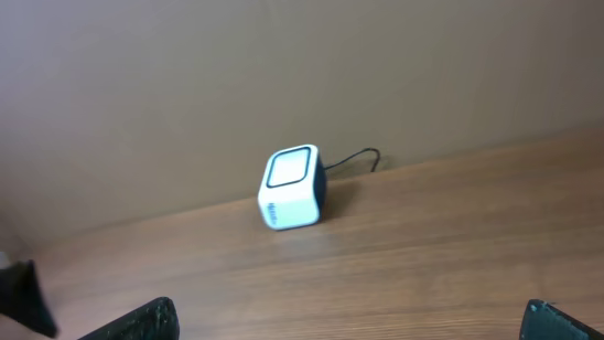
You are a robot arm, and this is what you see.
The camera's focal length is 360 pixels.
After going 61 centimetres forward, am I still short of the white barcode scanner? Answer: Nope
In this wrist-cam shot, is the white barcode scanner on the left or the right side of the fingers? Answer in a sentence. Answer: I'm going with left.
